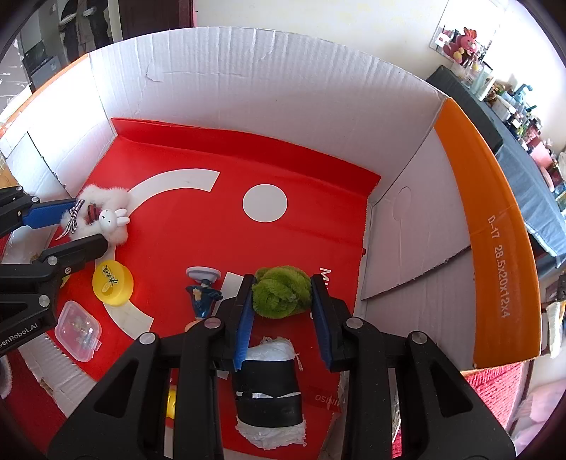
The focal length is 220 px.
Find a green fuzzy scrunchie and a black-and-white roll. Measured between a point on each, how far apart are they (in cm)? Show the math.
Green fuzzy scrunchie: pixel (281, 292), depth ≈ 9.9 cm
Black-and-white roll: pixel (269, 385), depth ≈ 8.2 cm
Gap across the image ≈ 4.4 cm
Depth gap = 9.9 - 8.2 = 1.7 cm
Distance = √(gap across the image² + depth gap²) = √(4.4² + 1.7²) = 4.7 cm
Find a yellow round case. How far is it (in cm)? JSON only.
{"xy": [113, 282], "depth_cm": 10.3}
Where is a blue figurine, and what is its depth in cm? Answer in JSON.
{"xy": [203, 297], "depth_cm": 10.7}
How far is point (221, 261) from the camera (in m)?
0.135
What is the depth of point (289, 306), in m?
0.100
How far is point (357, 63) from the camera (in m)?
0.089
